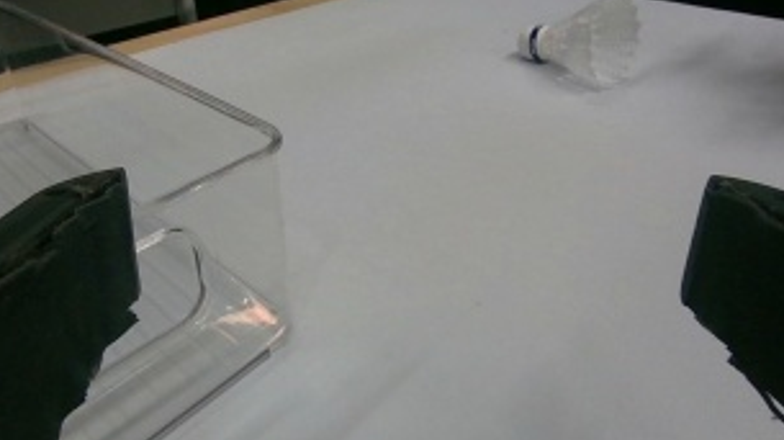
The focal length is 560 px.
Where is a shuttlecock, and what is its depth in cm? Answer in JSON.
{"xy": [589, 42], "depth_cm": 38.0}
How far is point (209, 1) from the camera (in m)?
1.64
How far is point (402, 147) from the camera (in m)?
0.31
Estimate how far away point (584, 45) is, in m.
0.38
